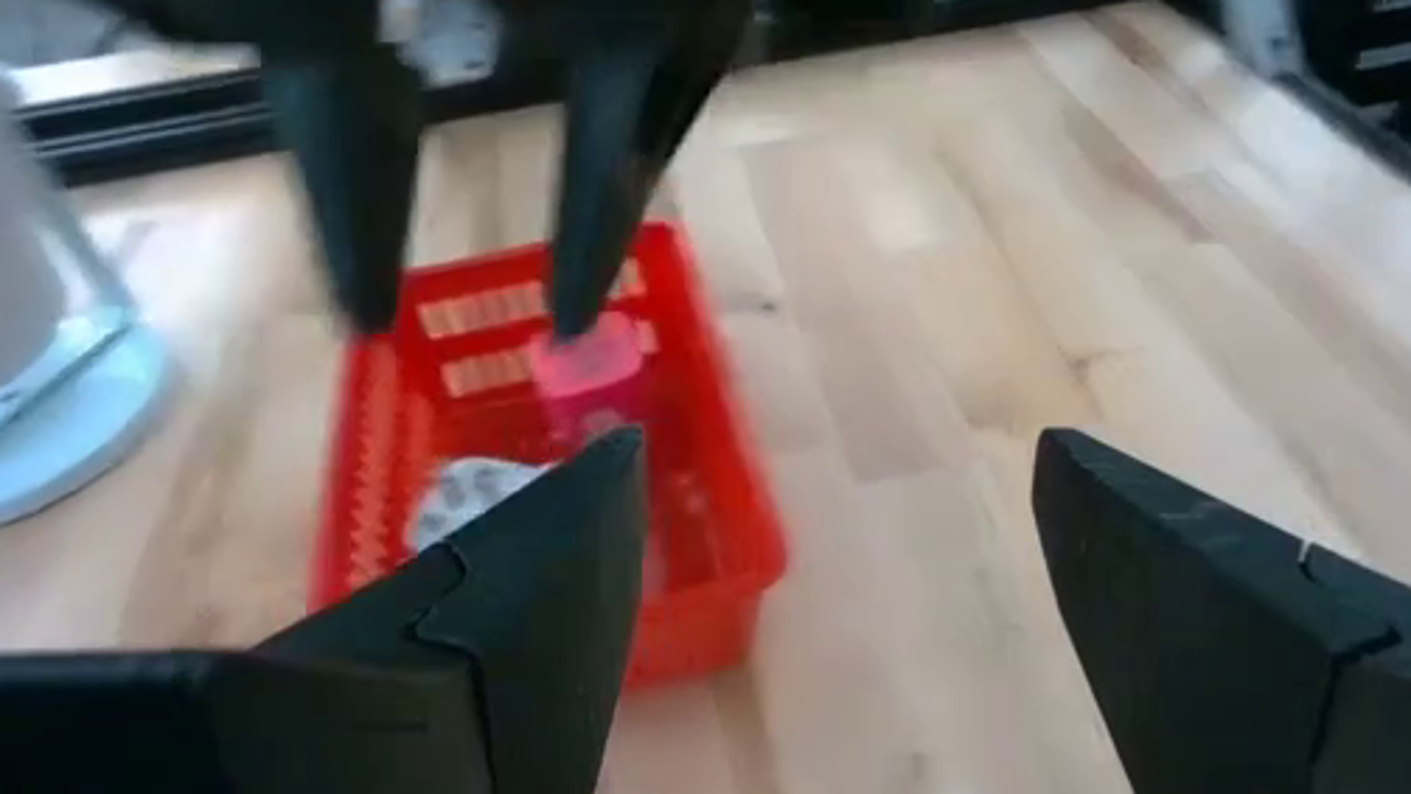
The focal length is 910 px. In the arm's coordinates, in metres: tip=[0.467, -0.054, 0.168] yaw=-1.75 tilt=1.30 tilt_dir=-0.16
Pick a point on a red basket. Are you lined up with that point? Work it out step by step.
Red basket: at (439, 397)
Spot straight below the gripper: below the image
Error right in the image ≈ -0.134 m
Error up in the image ≈ 0.162 m
Image right, in the arm's axes = (cos(yaw), sin(yaw)) = (cos(-1.75), sin(-1.75)) = (-0.178, -0.984)
Image up, in the arm's axes = (-sin(yaw), cos(yaw)) = (0.984, -0.178)
Move = error right × image right + error up × image up = -0.134 × (-0.178, -0.984) + 0.162 × (0.984, -0.178) = (0.183, 0.103) m
New position = tip + move = (0.467, -0.054) + (0.183, 0.103) = (0.650, 0.049) m
Distance to move = √(0.183² + 0.103²) = 0.210 m
Lined up (within 0.02 m)? 0.210 ≥ 0.02, so no
